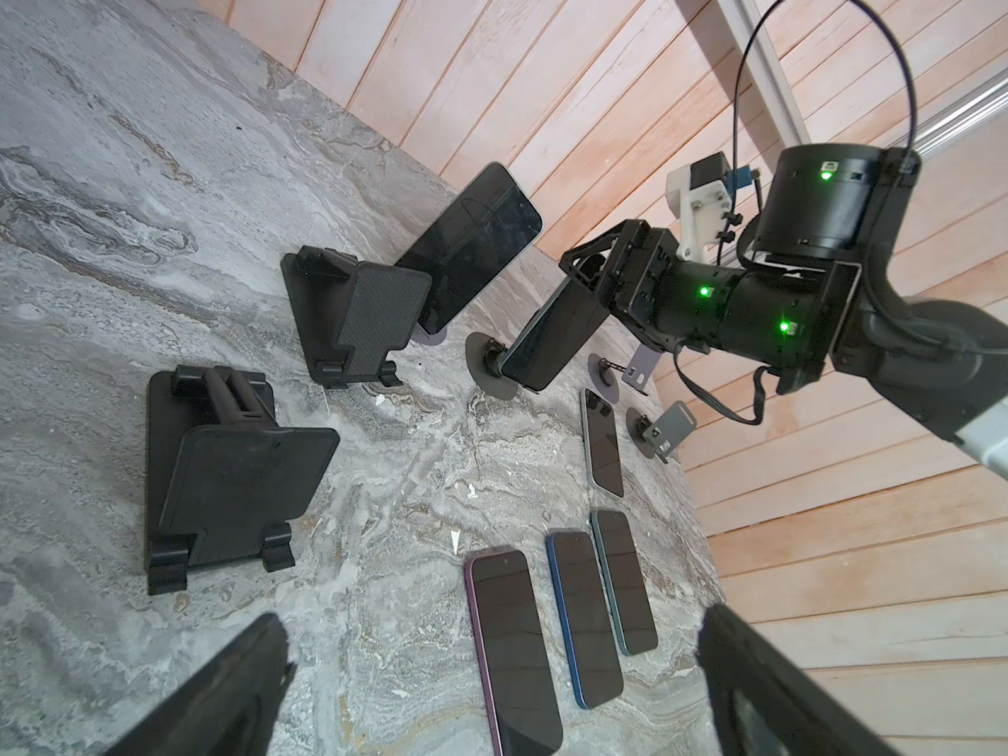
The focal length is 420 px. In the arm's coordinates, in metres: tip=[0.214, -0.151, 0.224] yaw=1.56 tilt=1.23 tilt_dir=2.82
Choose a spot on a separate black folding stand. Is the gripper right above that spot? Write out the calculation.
Separate black folding stand: pixel (233, 470)
Where the gripper would land: (219, 697)
Gap right in the image ≈ -0.042 m (measured in the arm's xy plane; from this camera angle, the point appears right of the landing spot)
Gap up in the image ≈ 0.079 m
Image right, in the arm's axes = (cos(yaw), sin(yaw)) = (cos(1.56), sin(1.56)) = (0.011, 1.000)
Image up, in the arm's axes = (-sin(yaw), cos(yaw)) = (-1.000, 0.011)
Move = gap right * image right + gap up * image up = -0.042 * (0.011, 1.000) + 0.079 * (-1.000, 0.011) = (-0.079, -0.041) m
New position = tip + move = (0.214, -0.151) + (-0.079, -0.041) = (0.135, -0.192) m
Distance to move = sqrt((-0.079)^2 + (-0.041)^2) = 0.089 m
Lined up (within 0.02 m)? 0.089 >= 0.02, so no
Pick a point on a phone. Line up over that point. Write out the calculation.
Phone: pixel (510, 644)
Where the gripper would land: (219, 697)
Gap right in the image ≈ 0.208 m
Gap up in the image ≈ 0.041 m
Image right, in the arm's axes = (cos(yaw), sin(yaw)) = (cos(1.56), sin(1.56)) = (0.011, 1.000)
Image up, in the arm's axes = (-sin(yaw), cos(yaw)) = (-1.000, 0.011)
Move = gap right * image right + gap up * image up = 0.208 * (0.011, 1.000) + 0.041 * (-1.000, 0.011) = (-0.039, 0.208) m
New position = tip + move = (0.214, -0.151) + (-0.039, 0.208) = (0.175, 0.057) m
Distance to move = sqrt((-0.039)^2 + 0.208^2) = 0.212 m
Lined up before the move (within 0.02 m)? 0.212 >= 0.02, so no
